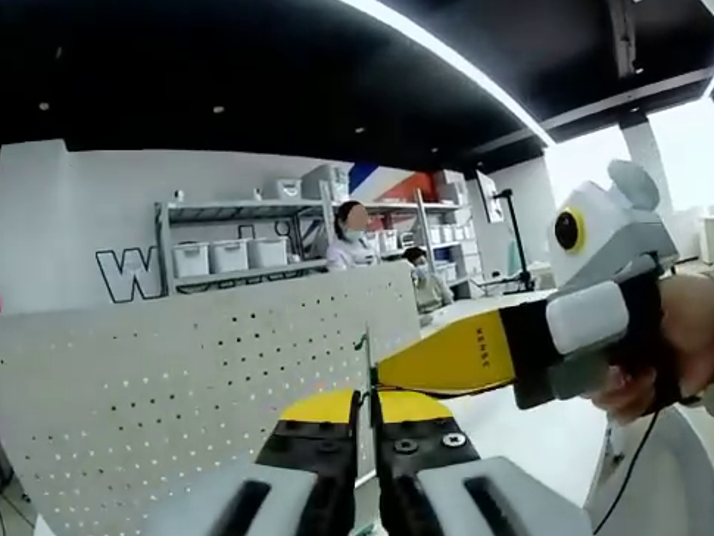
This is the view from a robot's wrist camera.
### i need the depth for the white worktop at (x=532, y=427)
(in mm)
474 mm

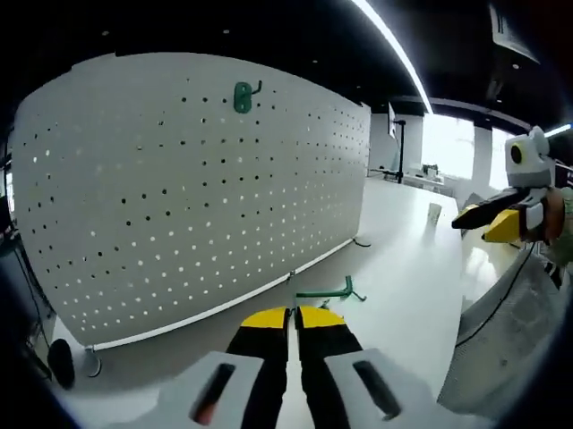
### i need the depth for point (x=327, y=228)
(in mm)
418 mm

